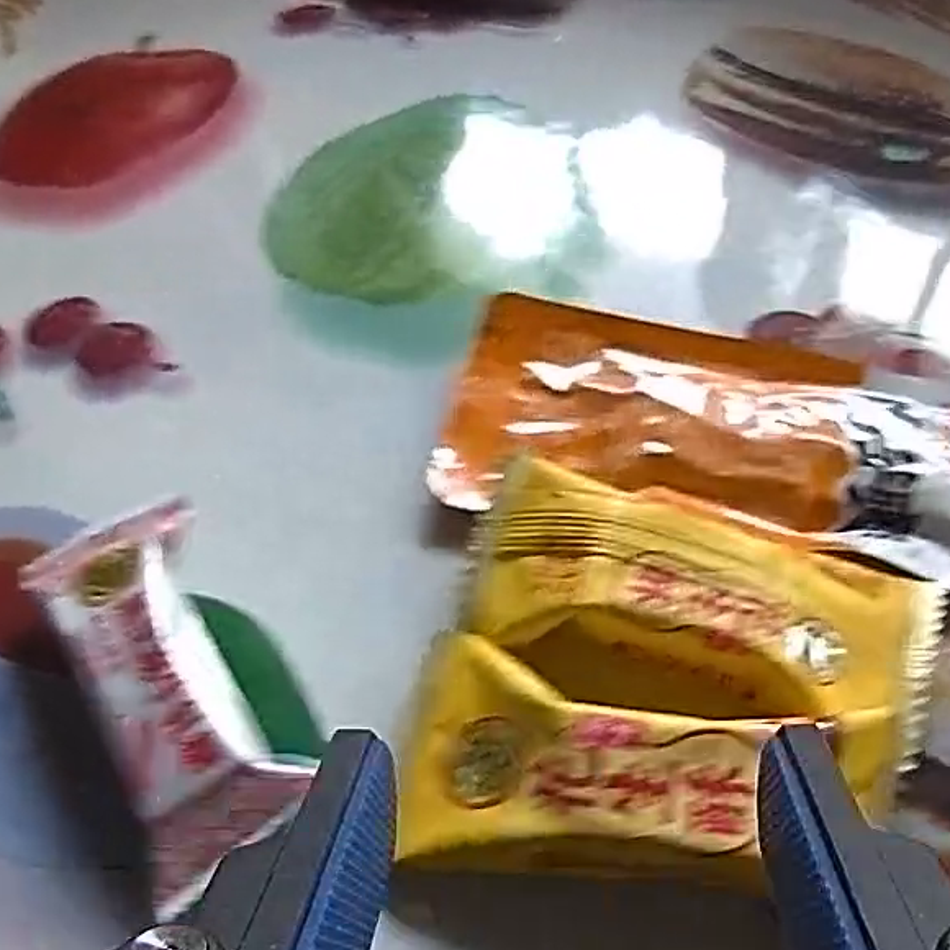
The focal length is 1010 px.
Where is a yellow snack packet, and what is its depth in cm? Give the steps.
Position in the image: (613, 682)
Edge pixels: (436, 651), (898, 776)
Span in the image = √((898 - 436)² + (776 - 651)²) = 479 px
Physical span ≈ 7.7 cm
Depth = focal length × physical span / span in the image = 1010 × 7.7 / 479 = 16.2 cm
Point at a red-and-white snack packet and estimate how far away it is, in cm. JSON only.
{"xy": [203, 778], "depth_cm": 13.8}
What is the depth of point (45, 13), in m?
0.325
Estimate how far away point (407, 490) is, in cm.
19.4
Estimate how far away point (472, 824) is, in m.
0.143
